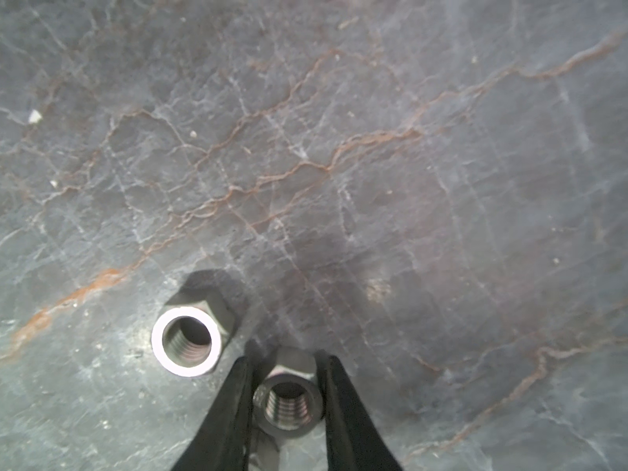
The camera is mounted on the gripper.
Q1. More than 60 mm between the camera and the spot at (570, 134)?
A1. Yes

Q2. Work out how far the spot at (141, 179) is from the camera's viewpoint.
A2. Depth: 84 mm.

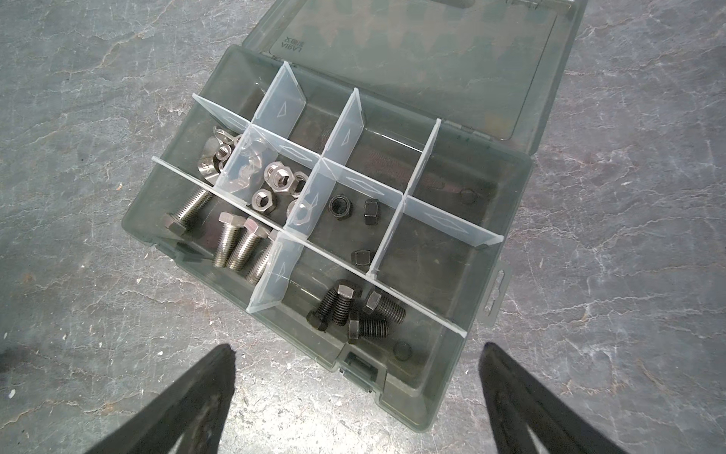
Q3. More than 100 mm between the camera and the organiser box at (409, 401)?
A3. Yes

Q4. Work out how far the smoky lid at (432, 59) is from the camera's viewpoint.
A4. Depth: 272 mm.

